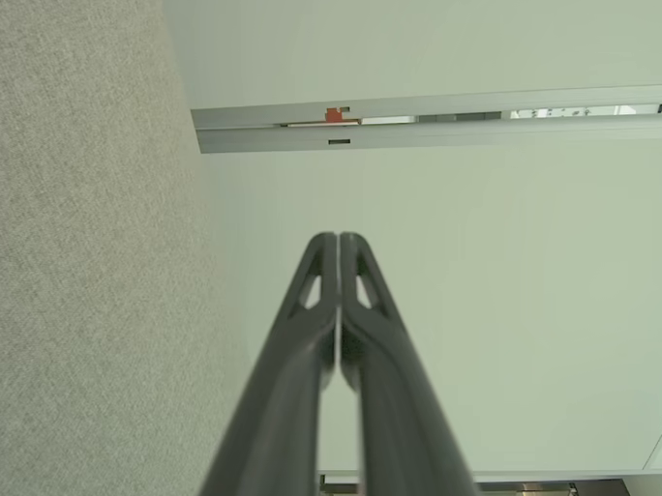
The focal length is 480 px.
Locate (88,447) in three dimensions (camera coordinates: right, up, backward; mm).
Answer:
(-127, -104, -246)

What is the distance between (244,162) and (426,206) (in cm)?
31.2

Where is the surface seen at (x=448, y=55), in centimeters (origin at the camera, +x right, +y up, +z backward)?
(16.7, 27.4, -66.0)

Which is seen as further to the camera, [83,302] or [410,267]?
[410,267]

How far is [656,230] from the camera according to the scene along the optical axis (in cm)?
79.9

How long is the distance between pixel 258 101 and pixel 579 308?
0.70 meters

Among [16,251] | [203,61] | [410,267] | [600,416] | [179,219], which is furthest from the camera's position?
[600,416]

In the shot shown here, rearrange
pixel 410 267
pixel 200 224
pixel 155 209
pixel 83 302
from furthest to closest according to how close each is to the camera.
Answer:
1. pixel 410 267
2. pixel 200 224
3. pixel 155 209
4. pixel 83 302

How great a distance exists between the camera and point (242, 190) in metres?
0.80

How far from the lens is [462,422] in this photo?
110.8cm

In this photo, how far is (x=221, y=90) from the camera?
0.70 meters

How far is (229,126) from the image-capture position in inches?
28.96

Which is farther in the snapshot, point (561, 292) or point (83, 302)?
point (561, 292)

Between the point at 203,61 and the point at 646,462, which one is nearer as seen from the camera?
the point at 203,61

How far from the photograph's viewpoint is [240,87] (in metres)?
0.70

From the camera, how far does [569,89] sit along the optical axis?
0.68 metres

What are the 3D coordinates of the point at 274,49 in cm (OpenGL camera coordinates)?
(-8.2, 28.7, -66.6)

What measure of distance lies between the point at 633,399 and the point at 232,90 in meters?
1.04

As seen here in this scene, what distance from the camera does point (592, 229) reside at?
2.646 feet

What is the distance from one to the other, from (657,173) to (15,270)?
856 millimetres

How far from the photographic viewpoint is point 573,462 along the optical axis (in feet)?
3.88

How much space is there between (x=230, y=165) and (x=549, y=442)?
977mm

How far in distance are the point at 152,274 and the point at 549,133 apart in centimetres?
63.2
